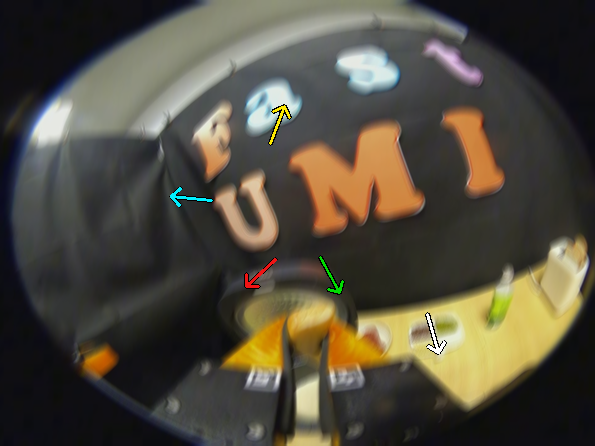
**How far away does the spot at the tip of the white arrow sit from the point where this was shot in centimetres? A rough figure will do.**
Roughly 30 cm.

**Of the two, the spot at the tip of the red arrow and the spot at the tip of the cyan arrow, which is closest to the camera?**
the spot at the tip of the red arrow

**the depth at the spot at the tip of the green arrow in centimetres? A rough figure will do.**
I'd estimate 27 cm.

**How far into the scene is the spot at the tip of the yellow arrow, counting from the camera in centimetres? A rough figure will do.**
61 cm from the camera.

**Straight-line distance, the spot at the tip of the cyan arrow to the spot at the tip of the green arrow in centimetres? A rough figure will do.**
Approximately 105 cm.

